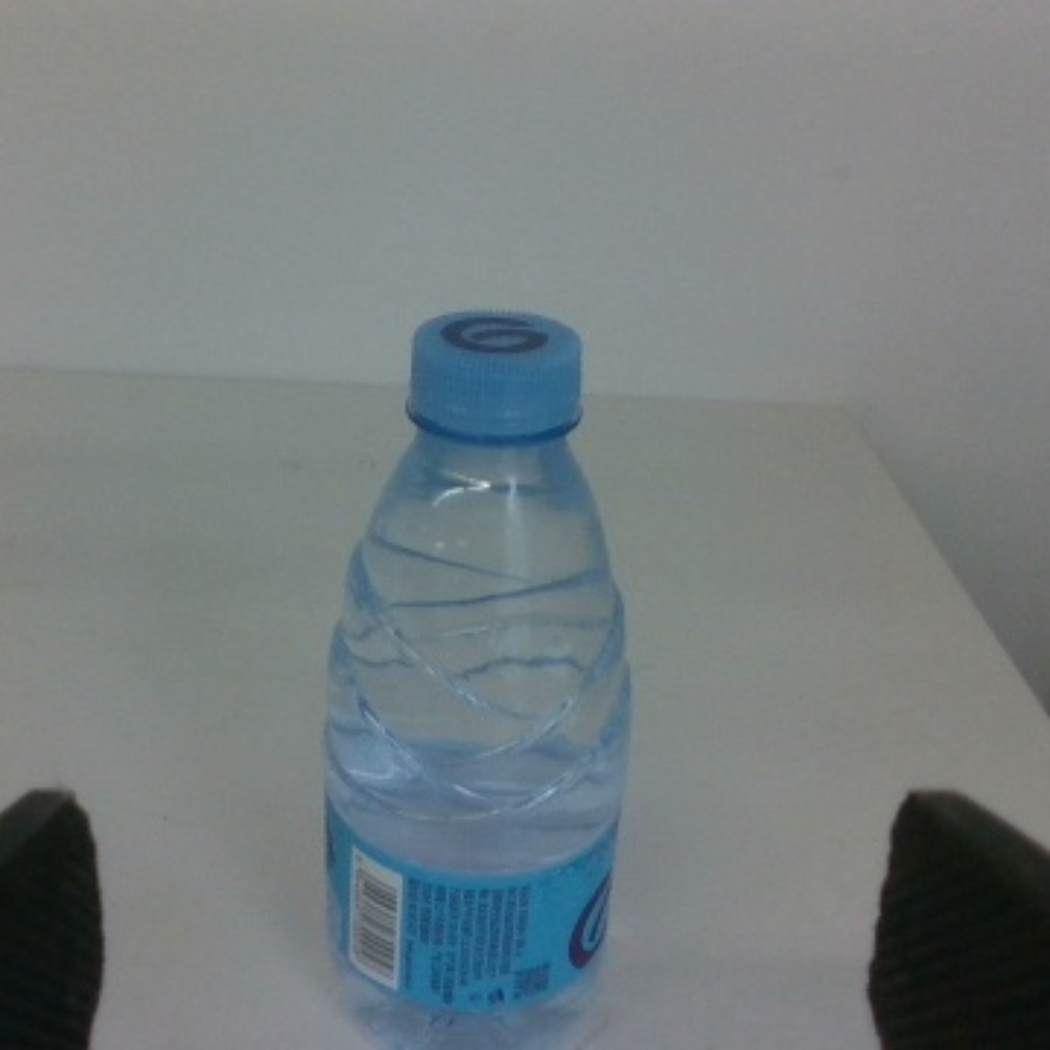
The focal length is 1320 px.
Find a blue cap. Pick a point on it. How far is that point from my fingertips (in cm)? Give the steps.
Where the fingertips would meet: at (501, 874), depth ≈ 11.9 cm
Blue cap: at (497, 366), depth ≈ 22.9 cm
Forward = object depth − fingertip depth = 22.9 − 11.9 = 11.0 cm
Right of the fingertips ≈ 0.5 cm
Down from the fingertips ≈ -5.9 cm
Total distance = √(forward² + right² + down²) = √(11.0² + 0.5² + (-5.9)²) = 12.5 cm
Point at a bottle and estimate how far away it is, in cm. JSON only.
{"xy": [476, 718], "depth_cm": 24.5}
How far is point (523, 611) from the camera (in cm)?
23.8
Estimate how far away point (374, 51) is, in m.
0.57
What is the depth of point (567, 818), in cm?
25.9
